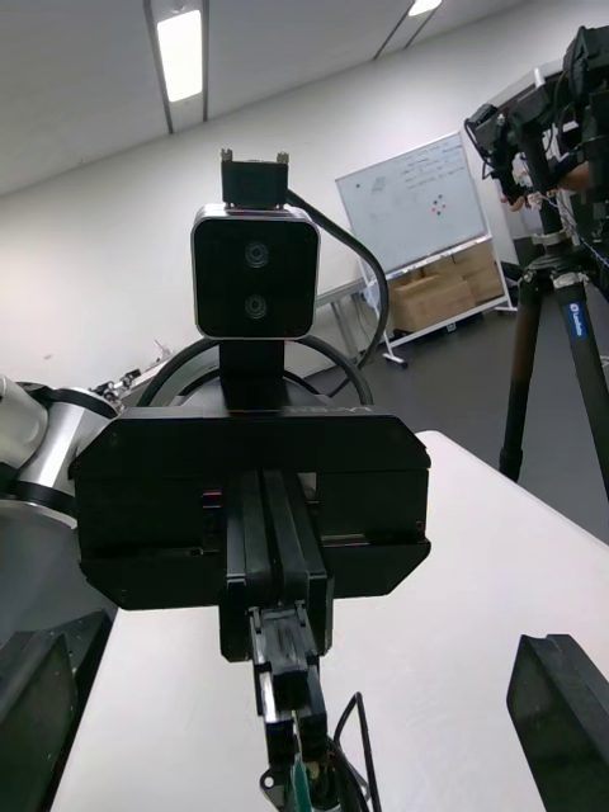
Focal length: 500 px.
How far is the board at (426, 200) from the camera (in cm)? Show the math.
Actual size ≈ 112.0 cm
Edges: (353, 229), (474, 182)
Size in pixels = sqrt((474 - 353)^2 + (229 - 182)^2) = 130 px
Distance from the camera = focal length * actual size / size in pixels = 500 * 112.0 / 130 = 430.8 cm
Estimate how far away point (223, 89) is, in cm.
415.2
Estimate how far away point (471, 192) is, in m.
4.283
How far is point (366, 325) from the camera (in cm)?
499.9
